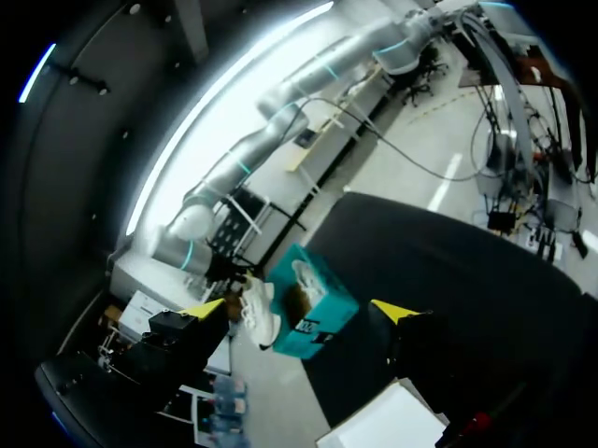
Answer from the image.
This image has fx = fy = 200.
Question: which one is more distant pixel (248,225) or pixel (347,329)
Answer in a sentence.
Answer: Between pixel (347,329) and pixel (248,225), the one that lies farther from the camera is pixel (248,225).

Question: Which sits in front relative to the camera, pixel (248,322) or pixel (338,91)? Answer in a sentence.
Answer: In this photo, of pixel (248,322) and pixel (338,91), the one closer to the camera is pixel (248,322).

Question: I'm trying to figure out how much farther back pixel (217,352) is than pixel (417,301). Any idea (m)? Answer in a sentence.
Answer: Relative to the camera, pixel (217,352) is deeper than pixel (417,301) by 2.09 m.

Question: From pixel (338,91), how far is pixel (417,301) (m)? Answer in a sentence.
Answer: In the real scene, pixel (338,91) and pixel (417,301) are separated by 3.69 m, point to point.

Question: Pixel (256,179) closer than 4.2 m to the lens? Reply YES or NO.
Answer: YES

